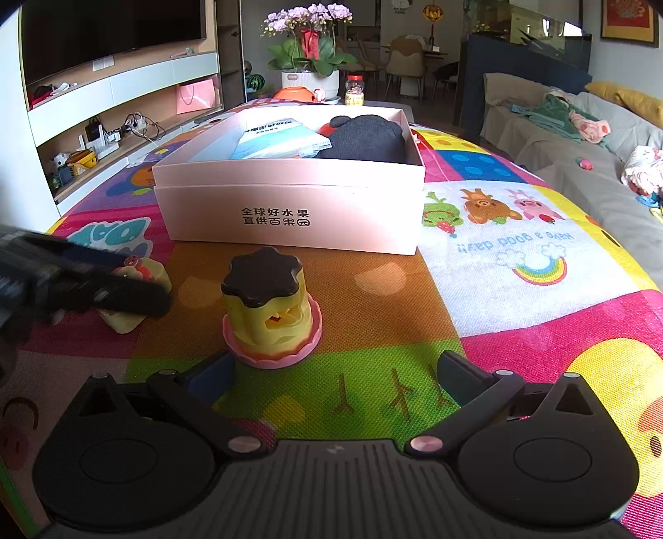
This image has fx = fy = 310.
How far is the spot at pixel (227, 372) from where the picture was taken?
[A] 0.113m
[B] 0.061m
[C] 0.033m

[A] 0.113m

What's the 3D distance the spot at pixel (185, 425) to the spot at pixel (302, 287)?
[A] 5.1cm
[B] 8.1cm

[B] 8.1cm

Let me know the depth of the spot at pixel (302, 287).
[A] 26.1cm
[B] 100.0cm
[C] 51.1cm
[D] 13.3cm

[D] 13.3cm

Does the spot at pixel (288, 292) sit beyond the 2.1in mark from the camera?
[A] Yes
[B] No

[A] Yes

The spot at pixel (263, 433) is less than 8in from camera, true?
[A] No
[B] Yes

[B] Yes

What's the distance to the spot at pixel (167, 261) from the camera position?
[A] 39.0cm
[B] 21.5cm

[B] 21.5cm

